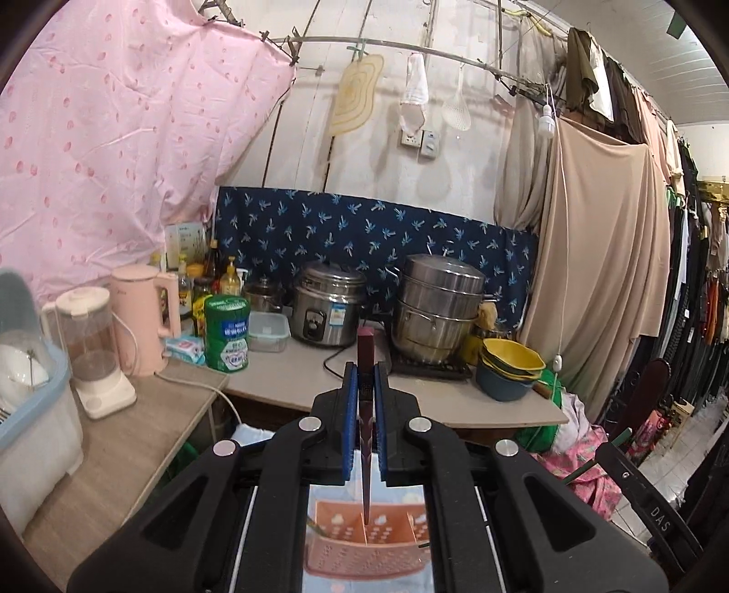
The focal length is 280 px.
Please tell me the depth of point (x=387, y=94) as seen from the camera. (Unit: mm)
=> 1046
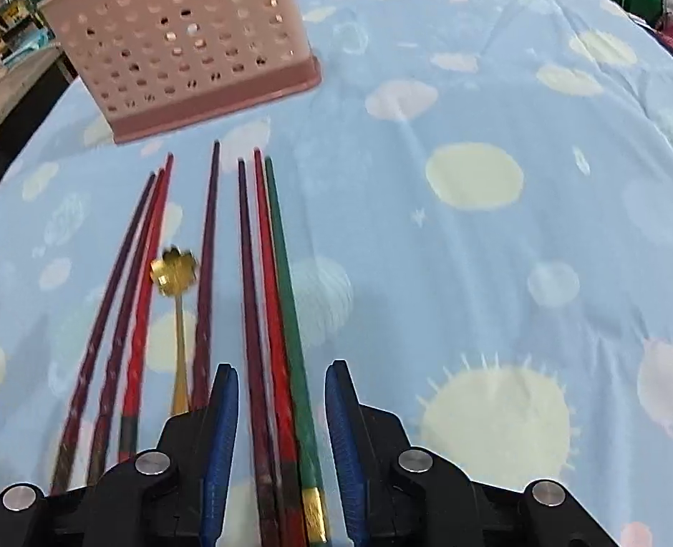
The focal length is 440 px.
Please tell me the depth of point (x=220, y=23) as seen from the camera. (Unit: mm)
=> 268
